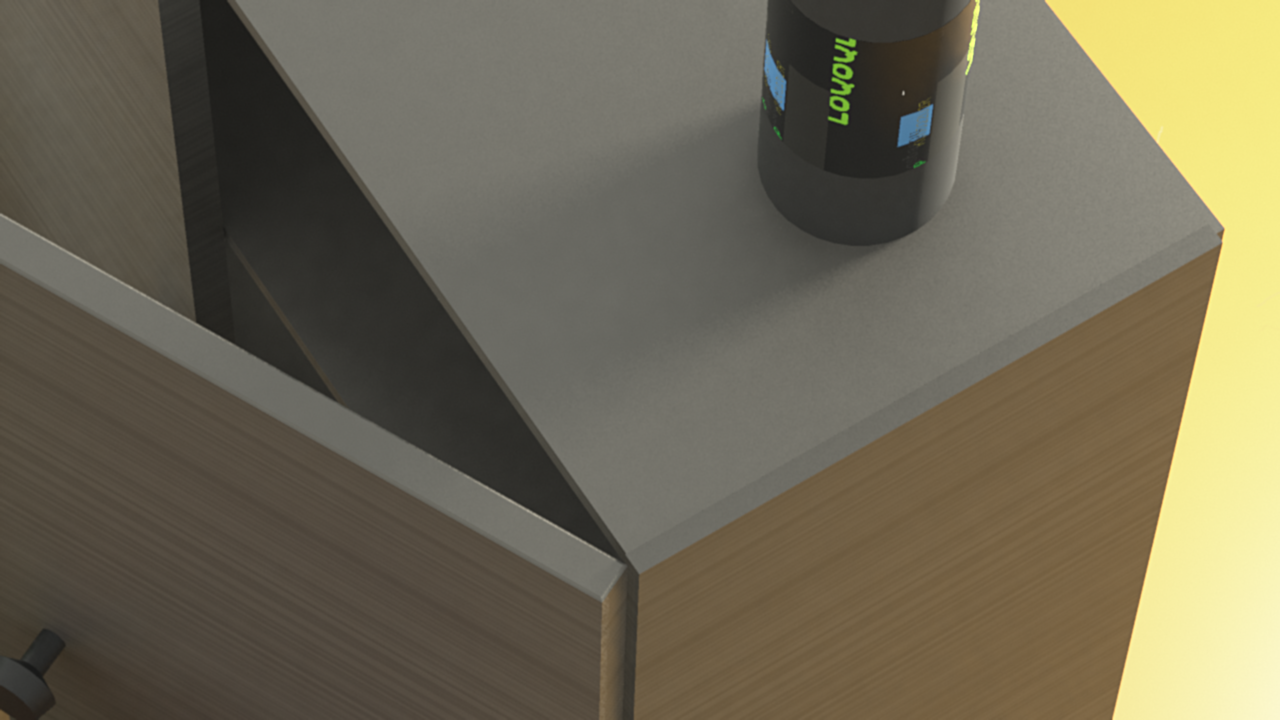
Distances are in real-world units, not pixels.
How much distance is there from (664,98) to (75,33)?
0.256 metres

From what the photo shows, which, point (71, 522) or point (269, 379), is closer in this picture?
point (269, 379)

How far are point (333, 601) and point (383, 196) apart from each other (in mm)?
136

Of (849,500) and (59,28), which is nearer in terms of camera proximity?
(849,500)

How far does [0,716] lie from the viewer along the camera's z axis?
6.834 ft

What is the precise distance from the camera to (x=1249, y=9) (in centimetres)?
224.8

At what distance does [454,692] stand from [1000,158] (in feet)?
0.780

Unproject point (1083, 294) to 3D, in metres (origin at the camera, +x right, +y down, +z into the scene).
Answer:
(0.131, -0.019, 1.566)

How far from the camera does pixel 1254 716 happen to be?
2092mm

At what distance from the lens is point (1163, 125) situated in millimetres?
2220

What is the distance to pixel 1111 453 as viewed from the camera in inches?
65.46

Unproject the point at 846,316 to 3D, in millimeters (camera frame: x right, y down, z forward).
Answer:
(61, -13, 1561)

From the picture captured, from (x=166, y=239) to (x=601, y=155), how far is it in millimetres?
254

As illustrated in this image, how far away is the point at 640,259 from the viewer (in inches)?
61.78

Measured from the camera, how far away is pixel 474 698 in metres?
1.631

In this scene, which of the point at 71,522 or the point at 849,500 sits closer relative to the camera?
the point at 849,500

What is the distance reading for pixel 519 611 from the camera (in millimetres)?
1556

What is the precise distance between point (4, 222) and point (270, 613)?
0.172m

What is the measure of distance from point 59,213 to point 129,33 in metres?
0.253

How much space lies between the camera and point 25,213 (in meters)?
1.988

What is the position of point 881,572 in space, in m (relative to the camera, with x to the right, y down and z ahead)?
(0.074, 0.065, 1.630)
